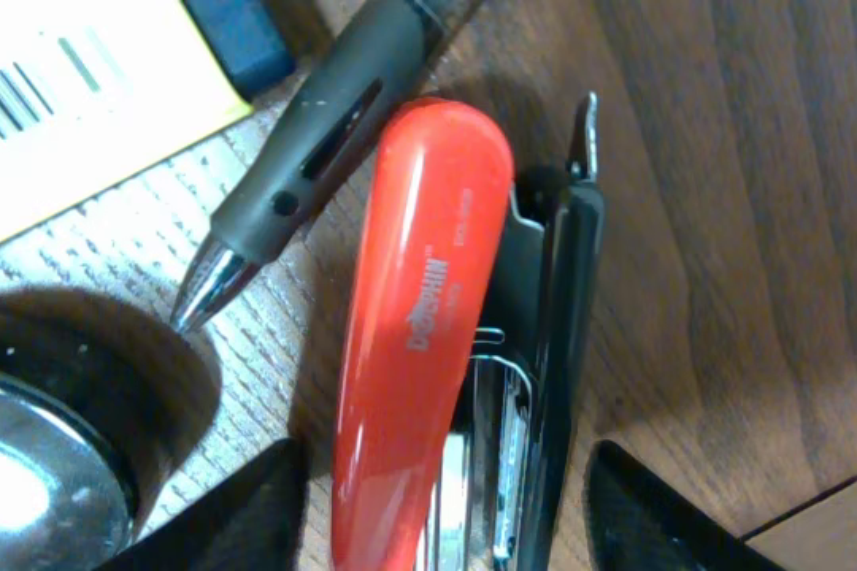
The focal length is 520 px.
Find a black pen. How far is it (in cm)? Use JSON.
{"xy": [365, 78], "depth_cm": 6.6}
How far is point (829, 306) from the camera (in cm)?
10.2
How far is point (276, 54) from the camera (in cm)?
6.3
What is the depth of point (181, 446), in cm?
9.3
